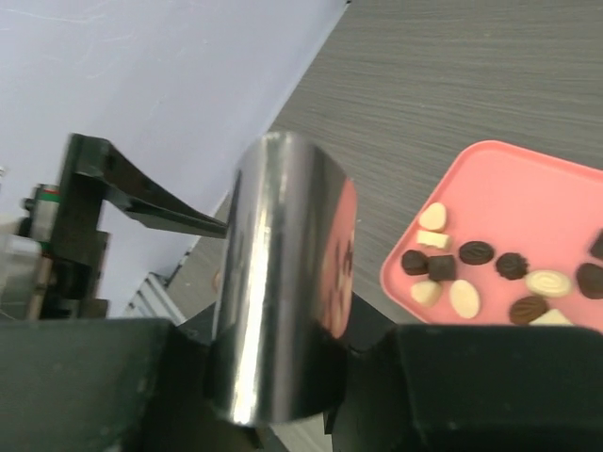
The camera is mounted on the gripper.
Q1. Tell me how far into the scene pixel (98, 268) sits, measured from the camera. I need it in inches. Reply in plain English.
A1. In this image, the depth of pixel (98, 268) is roughly 9.1 inches.

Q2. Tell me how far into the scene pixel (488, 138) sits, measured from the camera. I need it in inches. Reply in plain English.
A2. In this image, the depth of pixel (488, 138) is roughly 17.5 inches.

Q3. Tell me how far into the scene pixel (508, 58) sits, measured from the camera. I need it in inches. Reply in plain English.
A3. In this image, the depth of pixel (508, 58) is roughly 18.6 inches.

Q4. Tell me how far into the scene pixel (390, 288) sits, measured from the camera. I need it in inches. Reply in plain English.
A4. In this image, the depth of pixel (390, 288) is roughly 17.2 inches.

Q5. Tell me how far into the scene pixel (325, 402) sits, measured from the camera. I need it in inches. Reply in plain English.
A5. In this image, the depth of pixel (325, 402) is roughly 2.6 inches.

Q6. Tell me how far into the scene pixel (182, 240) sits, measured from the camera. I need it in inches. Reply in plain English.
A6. In this image, the depth of pixel (182, 240) is roughly 30.2 inches.

